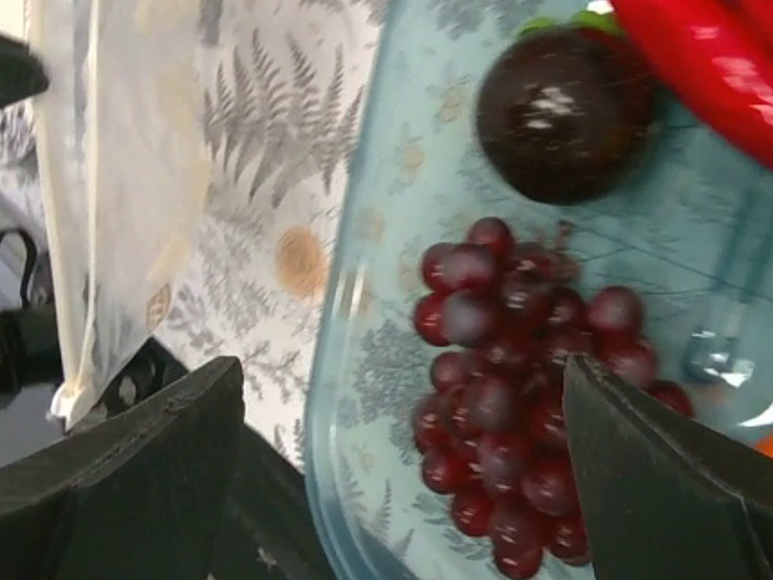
Judging by the camera image, is 'the gripper is not to the left of the red chili @ x=694, y=40' false or true?
Answer: false
If arms enter from the left and right edges of the photo and the nearer arm always does the grasp, should the right arm take the red chili @ x=694, y=40?
Answer: yes
